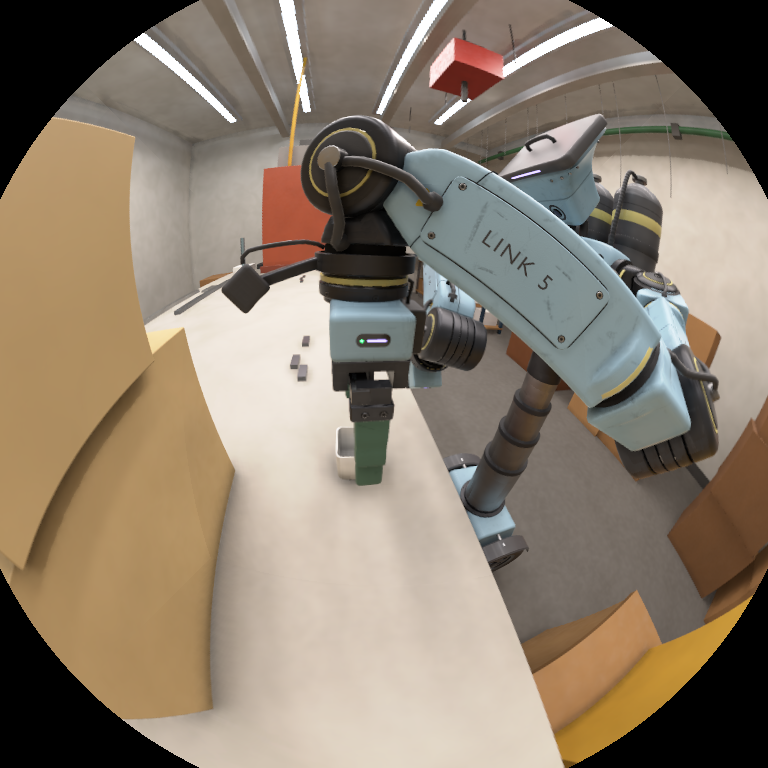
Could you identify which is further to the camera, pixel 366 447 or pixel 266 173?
pixel 266 173

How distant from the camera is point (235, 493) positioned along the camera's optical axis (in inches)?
14.37

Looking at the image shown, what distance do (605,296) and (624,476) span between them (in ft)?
7.794

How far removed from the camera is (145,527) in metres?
0.141

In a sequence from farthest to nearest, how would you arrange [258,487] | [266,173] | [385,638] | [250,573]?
[266,173] > [258,487] > [250,573] > [385,638]

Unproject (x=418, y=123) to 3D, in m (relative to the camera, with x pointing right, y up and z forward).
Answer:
(0.703, 5.310, 3.263)

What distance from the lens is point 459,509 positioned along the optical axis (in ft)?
1.249

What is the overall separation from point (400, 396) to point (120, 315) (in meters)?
0.592

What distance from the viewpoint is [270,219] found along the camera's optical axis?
7.268ft

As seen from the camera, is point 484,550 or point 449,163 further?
point 484,550

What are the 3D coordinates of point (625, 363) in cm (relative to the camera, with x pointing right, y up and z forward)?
(12.1, 1.0, 8.8)

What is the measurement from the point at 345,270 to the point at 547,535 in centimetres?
160.3

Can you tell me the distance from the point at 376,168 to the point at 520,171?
50.5 cm

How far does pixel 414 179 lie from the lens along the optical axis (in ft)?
0.310

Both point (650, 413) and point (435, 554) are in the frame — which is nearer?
point (650, 413)

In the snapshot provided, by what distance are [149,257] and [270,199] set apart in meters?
3.001

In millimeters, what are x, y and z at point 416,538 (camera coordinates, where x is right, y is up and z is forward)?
(49, -232, 336)

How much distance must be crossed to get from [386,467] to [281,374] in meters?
0.430

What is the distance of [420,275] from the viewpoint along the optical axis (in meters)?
5.614

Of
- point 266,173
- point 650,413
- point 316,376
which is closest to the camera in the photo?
point 650,413

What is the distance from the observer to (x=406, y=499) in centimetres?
39.7

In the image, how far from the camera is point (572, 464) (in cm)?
150.5

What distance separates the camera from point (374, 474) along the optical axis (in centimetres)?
18.5
